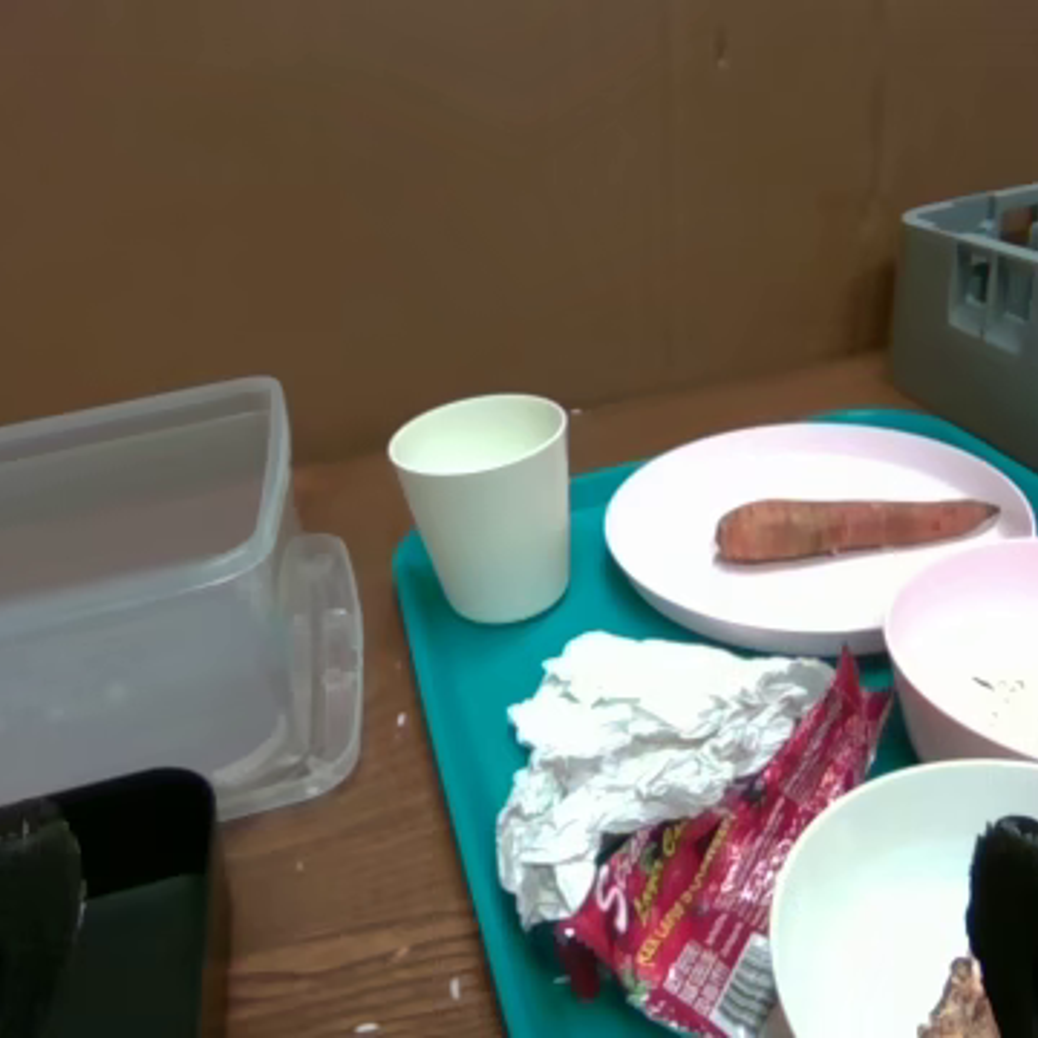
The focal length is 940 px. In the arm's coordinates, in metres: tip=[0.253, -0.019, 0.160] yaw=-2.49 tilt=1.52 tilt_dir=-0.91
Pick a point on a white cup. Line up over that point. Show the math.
White cup: at (497, 549)
Where the gripper would land: below the image
Gap right in the image ≈ -0.027 m
Gap up in the image ≈ 0.266 m
Image right, in the arm's axes = (cos(yaw), sin(yaw)) = (cos(-2.49), sin(-2.49)) = (-0.795, -0.606)
Image up, in the arm's axes = (-sin(yaw), cos(yaw)) = (0.606, -0.795)
Move = gap right × image right + gap up × image up = -0.027 × (-0.795, -0.606) + 0.266 × (0.606, -0.795) = (0.183, -0.195) m
Target = tip + move = (0.253, -0.019) + (0.183, -0.195) = (0.436, -0.214) m
Distance to move = √(0.183² + (-0.195)²) = 0.267 m
Lined up before moving (within 0.02 m)? 0.267 ≥ 0.02, so no
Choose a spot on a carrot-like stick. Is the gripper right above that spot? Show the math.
Carrot-like stick: at (771, 531)
Where the gripper would land: below the image
Gap right in the image ≈ 0.090 m
Gap up in the image ≈ 0.289 m
Image right, in the arm's axes = (cos(yaw), sin(yaw)) = (cos(-2.49), sin(-2.49)) = (-0.795, -0.606)
Image up, in the arm's axes = (-sin(yaw), cos(yaw)) = (0.606, -0.795)
Move = gap right × image right + gap up × image up = 0.090 × (-0.795, -0.606) + 0.289 × (0.606, -0.795) = (0.104, -0.284) m
Target = tip + move = (0.253, -0.019) + (0.104, -0.284) = (0.357, -0.303) m
Distance to move = √(0.104² + (-0.284)²) = 0.302 m
Lined up (within 0.02 m)? 0.302 ≥ 0.02, so no
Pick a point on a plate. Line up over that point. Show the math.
Plate: at (797, 606)
Where the gripper would land: below the image
Gap right in the image ≈ 0.094 m
Gap up in the image ≈ 0.260 m
Image right, in the arm's axes = (cos(yaw), sin(yaw)) = (cos(-2.49), sin(-2.49)) = (-0.795, -0.606)
Image up, in the arm's axes = (-sin(yaw), cos(yaw)) = (0.606, -0.795)
Move = gap right × image right + gap up × image up = 0.094 × (-0.795, -0.606) + 0.260 × (0.606, -0.795) = (0.083, -0.264) m
Target = tip + move = (0.253, -0.019) + (0.083, -0.264) = (0.336, -0.283) m
Distance to move = √(0.083² + (-0.264)²) = 0.277 m
Lined up before moving (within 0.02 m)? 0.277 ≥ 0.02, so no
